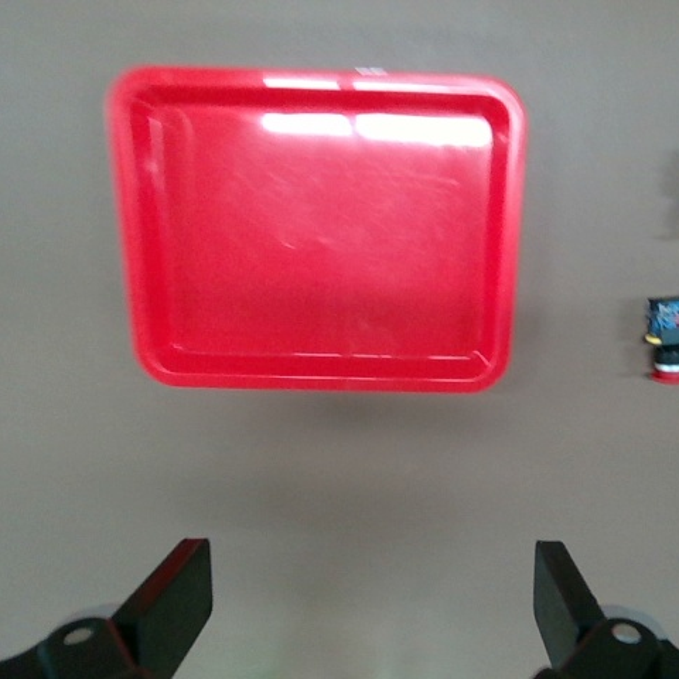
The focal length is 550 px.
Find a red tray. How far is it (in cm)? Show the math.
Location: (321, 228)
Edge pixels: (120, 225), (518, 233)
Span in pixels = √((518 − 120)² + (233 − 225)²) = 398 px
True span ≈ 33.2 cm
Depth = focal length × true span / span in pixels = 550 × 33.2 / 398 = 45.9 cm
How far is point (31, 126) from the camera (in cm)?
45.4
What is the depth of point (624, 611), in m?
0.60
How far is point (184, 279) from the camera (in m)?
0.49
